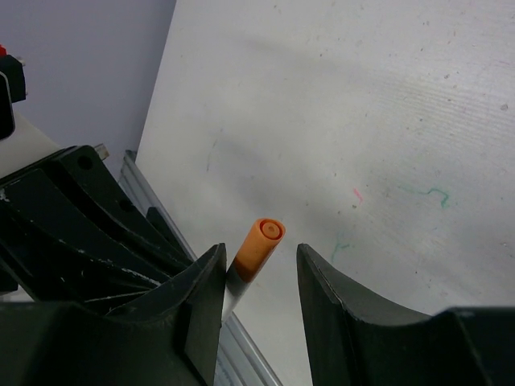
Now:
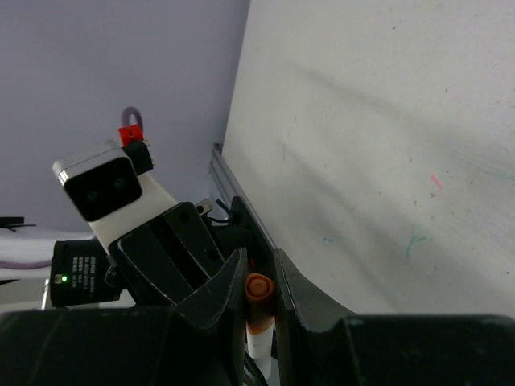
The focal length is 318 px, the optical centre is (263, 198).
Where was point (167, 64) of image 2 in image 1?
[76, 58]
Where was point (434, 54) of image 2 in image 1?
[356, 82]
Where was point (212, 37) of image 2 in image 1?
[130, 37]
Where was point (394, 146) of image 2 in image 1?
[320, 161]
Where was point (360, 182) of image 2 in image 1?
[288, 193]
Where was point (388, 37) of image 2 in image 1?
[315, 62]
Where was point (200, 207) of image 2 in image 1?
moved
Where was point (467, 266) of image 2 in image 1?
[384, 268]
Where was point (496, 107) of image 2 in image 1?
[406, 132]
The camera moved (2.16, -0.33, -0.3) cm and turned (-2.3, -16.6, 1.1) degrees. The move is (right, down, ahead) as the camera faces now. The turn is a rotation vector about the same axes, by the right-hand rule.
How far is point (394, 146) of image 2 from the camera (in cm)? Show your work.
Match in image 1: (320, 161)
Lens distortion: small
Corrected for the turn = (320, 161) rotated by (2.3, 16.6, -1.1) degrees = (423, 141)
Parallax in x = 423 − 394 = 29 px
Pixels from centre = 423 − 263 = 160 px
Depth = (focal length × move right − pixels from centre × move ahead) ÷ parallax = (318 × 2.16 − 160 × (-0.3)) ÷ 29 = (686.88 − (-48)) ÷ 29 = 734.88 ÷ 29 = 25.3 cm
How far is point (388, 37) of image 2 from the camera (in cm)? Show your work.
Match in image 1: (315, 62)
Lens distortion: small
Corrected for the turn = (315, 62) rotated by (2.3, 16.6, -1.1) degrees = (416, 30)
Parallax in x = 416 − 388 = 28 px
Pixels from centre = 416 − 263 = 153 px
Depth = (focal length × move right − pixels from centre × move ahead) ÷ parallax = (318 × 2.16 − 153 × (-0.3)) ÷ 28 = (686.88 − (-45.9)) ÷ 28 = 732.78 ÷ 28 = 26.2 cm
